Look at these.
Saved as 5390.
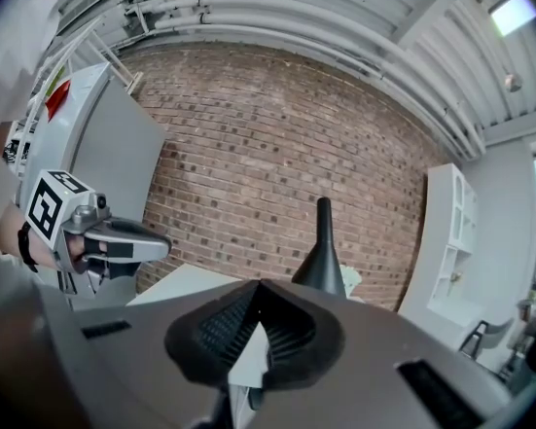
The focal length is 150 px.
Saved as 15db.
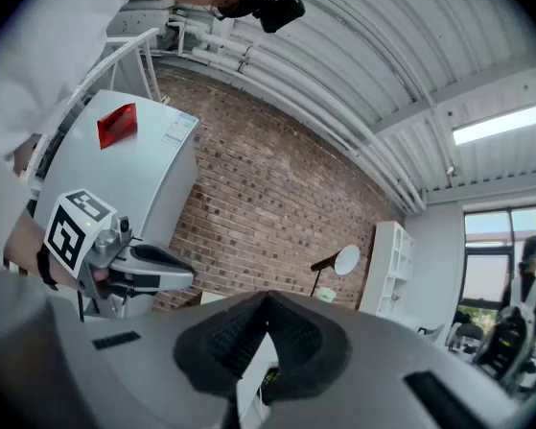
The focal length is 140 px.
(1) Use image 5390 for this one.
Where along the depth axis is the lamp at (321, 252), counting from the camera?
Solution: It's roughly 35.3 centimetres from the lens.
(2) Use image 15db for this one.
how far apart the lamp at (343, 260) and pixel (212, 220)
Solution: approx 85.9 centimetres
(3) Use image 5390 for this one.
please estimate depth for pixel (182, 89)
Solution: Pixel (182, 89) sits about 74.8 centimetres away.
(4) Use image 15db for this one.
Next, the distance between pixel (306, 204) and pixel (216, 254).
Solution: Approximately 88.4 centimetres.
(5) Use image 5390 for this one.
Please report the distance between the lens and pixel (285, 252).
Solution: Somewhere near 88.0 centimetres.
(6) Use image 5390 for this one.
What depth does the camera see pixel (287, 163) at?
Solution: Approximately 85.3 centimetres.
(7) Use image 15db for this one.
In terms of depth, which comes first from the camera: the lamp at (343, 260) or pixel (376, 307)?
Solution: Pretty sure it's the lamp at (343, 260).
